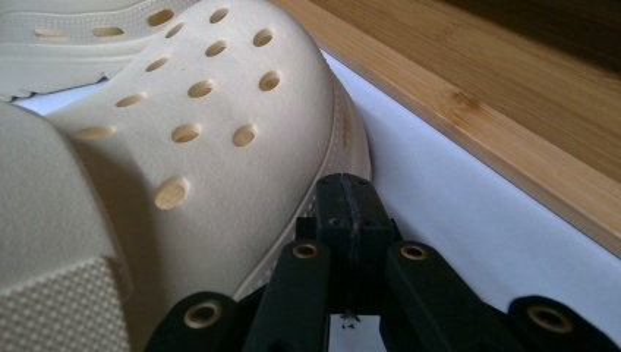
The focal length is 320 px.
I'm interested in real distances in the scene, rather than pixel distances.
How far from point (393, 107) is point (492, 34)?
72 millimetres

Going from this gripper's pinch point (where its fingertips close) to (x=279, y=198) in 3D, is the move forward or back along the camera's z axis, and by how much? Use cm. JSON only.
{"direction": "back", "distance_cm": 2.8}

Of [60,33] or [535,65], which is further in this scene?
[60,33]

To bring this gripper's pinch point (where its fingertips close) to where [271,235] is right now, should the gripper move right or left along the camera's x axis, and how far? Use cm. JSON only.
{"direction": "left", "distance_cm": 1.8}

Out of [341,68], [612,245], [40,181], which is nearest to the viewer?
[40,181]

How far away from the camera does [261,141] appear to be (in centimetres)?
9.4

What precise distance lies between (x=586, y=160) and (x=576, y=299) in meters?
0.06

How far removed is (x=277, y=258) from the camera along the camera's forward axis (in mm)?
72

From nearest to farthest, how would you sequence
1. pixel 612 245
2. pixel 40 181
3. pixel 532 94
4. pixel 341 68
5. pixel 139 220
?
1. pixel 40 181
2. pixel 139 220
3. pixel 612 245
4. pixel 532 94
5. pixel 341 68

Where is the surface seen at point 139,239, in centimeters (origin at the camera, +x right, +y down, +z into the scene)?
(-3.9, 1.5, 7.3)

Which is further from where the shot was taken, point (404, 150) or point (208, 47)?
point (404, 150)

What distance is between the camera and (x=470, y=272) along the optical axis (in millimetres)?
120

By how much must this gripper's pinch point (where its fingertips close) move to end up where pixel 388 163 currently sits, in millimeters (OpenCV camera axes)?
(29, -12, 39)

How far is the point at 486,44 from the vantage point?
0.564 feet

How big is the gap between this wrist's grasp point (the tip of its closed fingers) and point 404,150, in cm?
5.8

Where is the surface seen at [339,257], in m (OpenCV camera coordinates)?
(0.007, 0.019, 0.074)

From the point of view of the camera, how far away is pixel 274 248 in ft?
0.24

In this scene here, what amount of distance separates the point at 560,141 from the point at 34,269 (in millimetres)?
174

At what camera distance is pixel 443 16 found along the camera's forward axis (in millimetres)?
191

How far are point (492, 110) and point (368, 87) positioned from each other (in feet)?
0.21

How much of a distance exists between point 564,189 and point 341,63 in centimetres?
12.9

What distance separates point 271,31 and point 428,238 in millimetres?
101

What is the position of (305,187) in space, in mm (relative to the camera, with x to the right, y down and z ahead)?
(-1, 3, 80)

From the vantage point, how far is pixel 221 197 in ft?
0.27

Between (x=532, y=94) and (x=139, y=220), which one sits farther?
(x=532, y=94)

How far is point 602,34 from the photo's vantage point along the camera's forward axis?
0.16m

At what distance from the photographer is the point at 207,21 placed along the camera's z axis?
12.6cm
